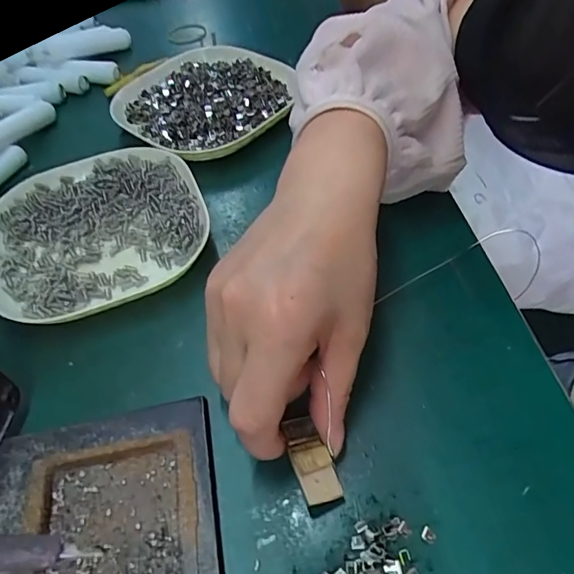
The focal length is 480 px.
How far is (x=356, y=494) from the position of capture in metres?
0.217

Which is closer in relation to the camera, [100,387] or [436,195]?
[100,387]

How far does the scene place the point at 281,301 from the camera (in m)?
0.189

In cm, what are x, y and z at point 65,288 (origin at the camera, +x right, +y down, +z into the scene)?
(-13.7, 0.1, 29.7)

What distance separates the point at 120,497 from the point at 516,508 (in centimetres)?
17.8

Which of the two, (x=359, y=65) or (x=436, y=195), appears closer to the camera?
(x=359, y=65)

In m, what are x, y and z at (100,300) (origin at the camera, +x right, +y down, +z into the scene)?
(-0.114, 0.008, 0.294)

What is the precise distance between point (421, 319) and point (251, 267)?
0.116 metres

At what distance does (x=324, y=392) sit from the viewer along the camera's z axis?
220 mm

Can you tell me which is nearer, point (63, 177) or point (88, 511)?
point (88, 511)

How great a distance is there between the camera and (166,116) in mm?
402

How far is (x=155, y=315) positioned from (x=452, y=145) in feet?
0.680

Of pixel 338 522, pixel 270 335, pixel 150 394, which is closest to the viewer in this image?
pixel 270 335

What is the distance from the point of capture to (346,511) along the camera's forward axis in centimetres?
21.3

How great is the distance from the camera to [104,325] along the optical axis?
0.282 metres

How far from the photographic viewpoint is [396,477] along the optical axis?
220 millimetres

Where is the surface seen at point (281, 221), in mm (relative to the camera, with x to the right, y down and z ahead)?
(-2, -30, 217)

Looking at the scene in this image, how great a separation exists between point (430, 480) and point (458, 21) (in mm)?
279

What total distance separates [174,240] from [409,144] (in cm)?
15.7

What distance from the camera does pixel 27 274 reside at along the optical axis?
0.313 m

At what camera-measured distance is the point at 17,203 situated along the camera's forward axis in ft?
1.123

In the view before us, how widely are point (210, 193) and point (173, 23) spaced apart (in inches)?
11.90

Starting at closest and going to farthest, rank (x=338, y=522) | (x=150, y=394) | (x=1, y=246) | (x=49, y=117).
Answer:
(x=338, y=522)
(x=150, y=394)
(x=1, y=246)
(x=49, y=117)
